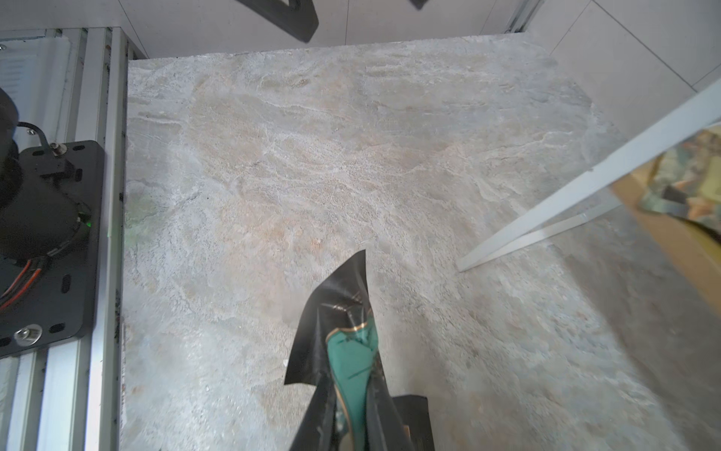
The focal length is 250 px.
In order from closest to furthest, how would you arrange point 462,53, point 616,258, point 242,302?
point 242,302, point 616,258, point 462,53

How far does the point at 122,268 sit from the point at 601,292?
0.513 metres

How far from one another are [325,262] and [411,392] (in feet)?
0.457

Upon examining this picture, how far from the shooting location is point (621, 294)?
0.962 ft

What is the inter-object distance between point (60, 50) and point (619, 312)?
77.2 cm

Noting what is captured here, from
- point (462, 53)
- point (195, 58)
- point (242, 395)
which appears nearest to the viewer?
point (242, 395)

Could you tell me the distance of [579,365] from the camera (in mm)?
253

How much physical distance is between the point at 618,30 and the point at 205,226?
667 mm

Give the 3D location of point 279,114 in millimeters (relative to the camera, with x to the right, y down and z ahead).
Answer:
(-98, -161, 351)

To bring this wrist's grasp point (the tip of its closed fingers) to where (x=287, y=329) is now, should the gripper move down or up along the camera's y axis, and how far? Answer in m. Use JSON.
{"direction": "down", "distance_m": 0.028}

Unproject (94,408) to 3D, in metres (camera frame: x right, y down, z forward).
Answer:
(-0.199, 0.123, 0.196)

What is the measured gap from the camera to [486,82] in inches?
17.27

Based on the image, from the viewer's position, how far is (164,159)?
301 mm

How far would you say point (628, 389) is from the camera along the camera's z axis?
9.81 inches

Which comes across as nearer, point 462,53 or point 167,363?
point 167,363

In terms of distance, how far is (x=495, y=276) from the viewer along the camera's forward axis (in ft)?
0.933

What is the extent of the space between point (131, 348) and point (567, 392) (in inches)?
15.78

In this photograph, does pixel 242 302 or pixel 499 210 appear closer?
pixel 242 302

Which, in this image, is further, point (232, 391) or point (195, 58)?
point (195, 58)

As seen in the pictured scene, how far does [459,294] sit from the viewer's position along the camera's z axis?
0.270m

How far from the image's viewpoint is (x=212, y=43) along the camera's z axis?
0.428m

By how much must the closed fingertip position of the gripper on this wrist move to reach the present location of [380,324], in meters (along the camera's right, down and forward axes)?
(0.030, 0.028, 0.153)

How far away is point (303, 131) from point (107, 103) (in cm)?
25.7

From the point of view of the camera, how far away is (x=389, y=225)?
0.973 ft

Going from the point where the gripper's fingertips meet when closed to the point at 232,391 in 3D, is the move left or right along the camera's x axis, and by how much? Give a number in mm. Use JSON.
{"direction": "left", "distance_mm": 98}

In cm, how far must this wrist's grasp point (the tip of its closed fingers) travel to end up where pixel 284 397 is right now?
15.0

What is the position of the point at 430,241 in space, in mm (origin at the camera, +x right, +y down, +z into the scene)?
(94, 3, 294)
